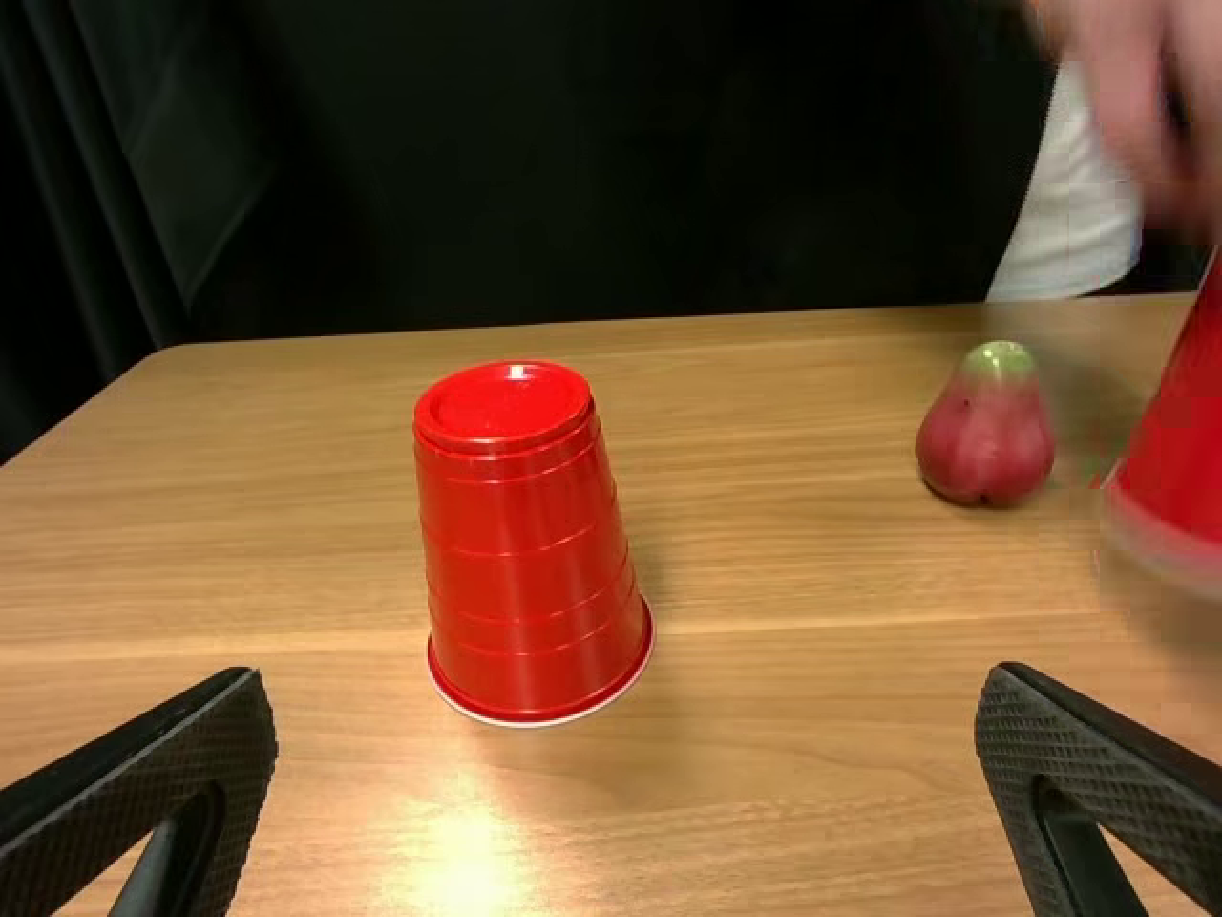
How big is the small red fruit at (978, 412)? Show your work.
True size ≈ 7.7 cm
Endpoints: (969, 355), (995, 507)
Size in the image = √((995 − 969)² + (507 − 355)²) = 154 px
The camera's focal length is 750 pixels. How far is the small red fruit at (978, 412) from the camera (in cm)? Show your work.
Distance from the camera = focal length × true size / size in the image = 750 × 7.7 / 154 = 37.5 cm
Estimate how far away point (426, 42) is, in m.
0.571
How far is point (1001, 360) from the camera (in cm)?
34.9
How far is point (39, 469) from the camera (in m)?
0.466
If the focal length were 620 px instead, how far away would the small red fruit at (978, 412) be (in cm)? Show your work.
Distance from the camera = focal length × true size / size in the image = 620 × 7.7 / 154 = 31.0 cm
